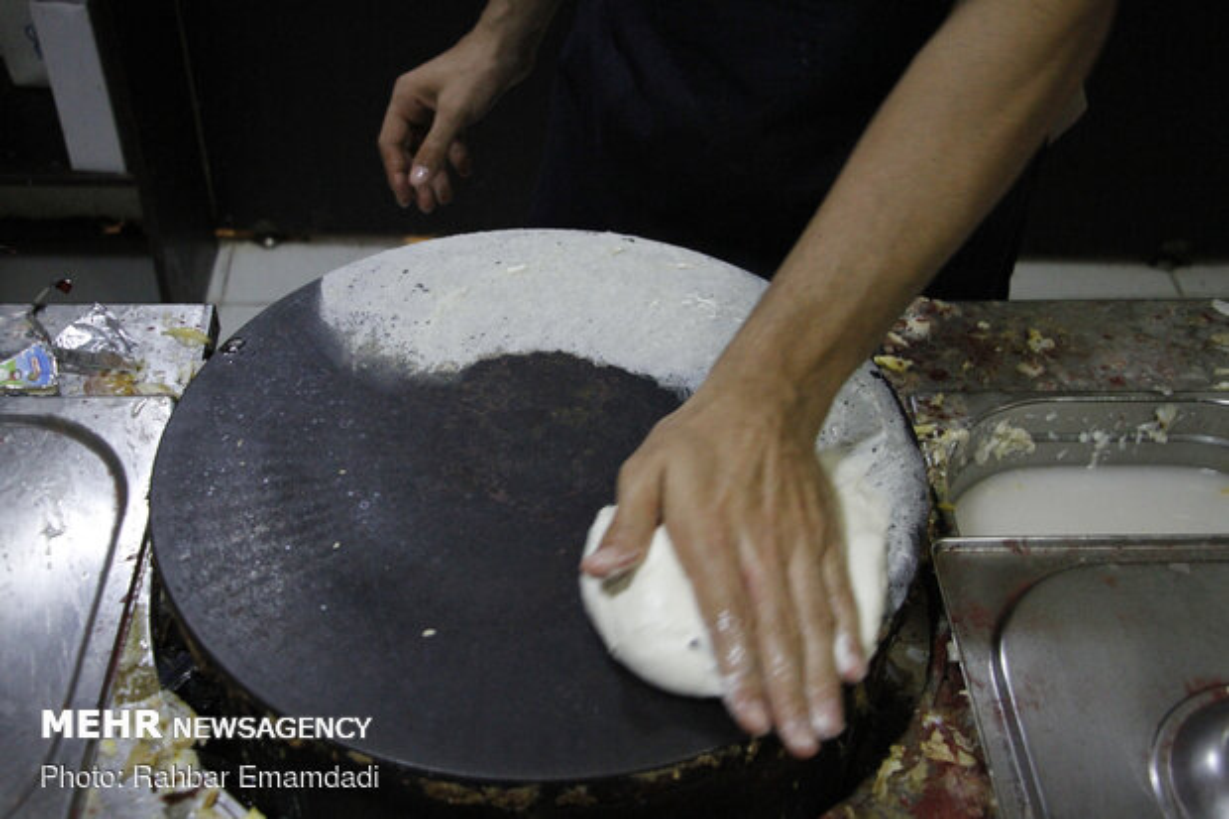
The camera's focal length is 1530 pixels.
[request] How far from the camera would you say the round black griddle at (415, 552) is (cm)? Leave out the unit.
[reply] 90.4
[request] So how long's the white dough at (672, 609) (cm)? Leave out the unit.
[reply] 16.6
